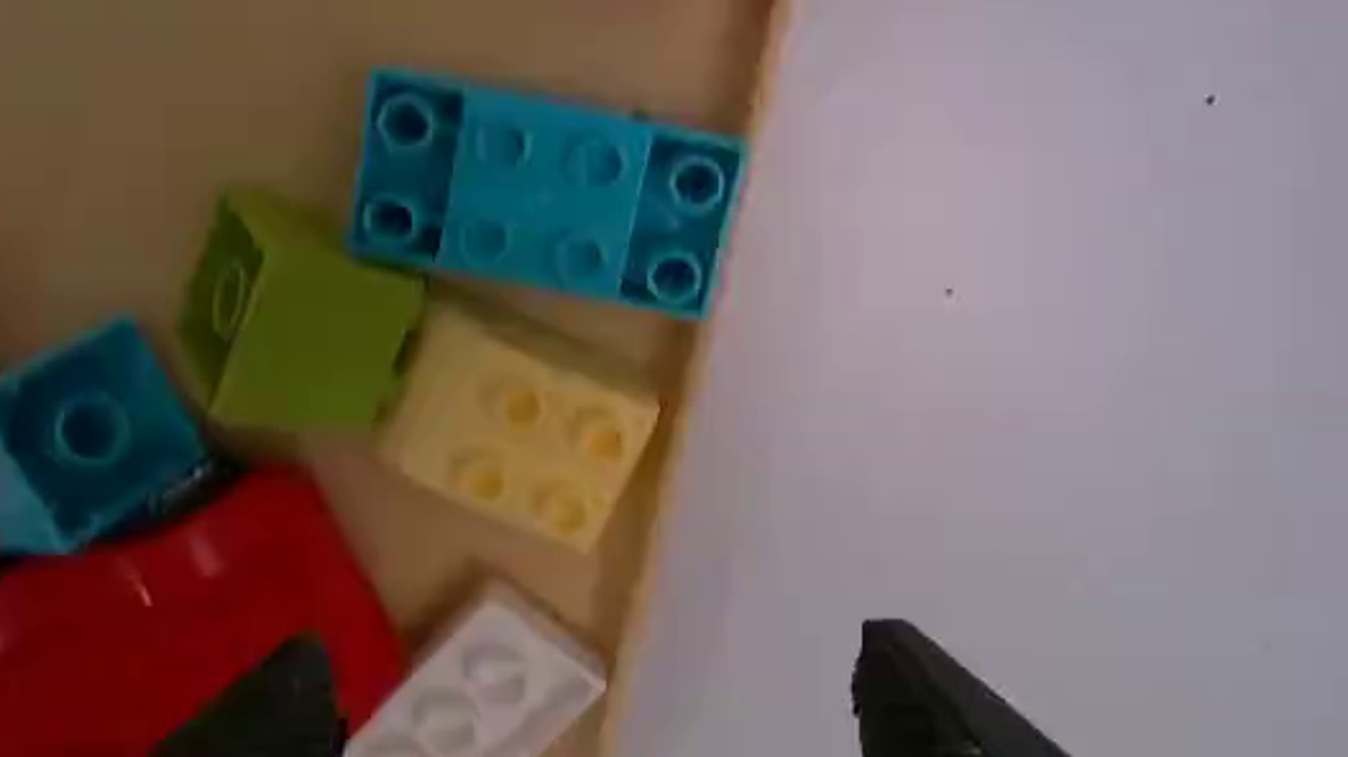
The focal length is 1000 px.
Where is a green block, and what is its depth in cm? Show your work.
Location: (300, 323)
Endpoints: (261, 433), (333, 222)
Apparent size = sqrt((333 - 261)^2 + (433 - 222)^2) = 223 px
Actual size: about 4.0 cm
Distance = focal length * actual size / apparent size = 1000 * 4.0 / 223 = 17.9 cm
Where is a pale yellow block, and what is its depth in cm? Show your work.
Location: (520, 428)
Endpoints: (402, 381), (628, 478)
Apparent size = sqrt((628 - 402)^2 + (478 - 381)^2) = 246 px
Actual size: about 4.5 cm
Distance = focal length * actual size / apparent size = 1000 * 4.5 / 246 = 18.3 cm
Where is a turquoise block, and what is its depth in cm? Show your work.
Location: (540, 195)
Endpoints: (358, 160), (726, 227)
Apparent size = sqrt((726 - 358)^2 + (227 - 160)^2) = 374 px
Actual size: about 6.4 cm
Distance = focal length * actual size / apparent size = 1000 * 6.4 / 374 = 17.1 cm
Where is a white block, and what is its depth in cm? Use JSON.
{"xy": [466, 722], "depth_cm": 20.7}
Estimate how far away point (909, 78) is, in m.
0.185
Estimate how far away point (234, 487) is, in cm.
18.4
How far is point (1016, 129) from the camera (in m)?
0.188
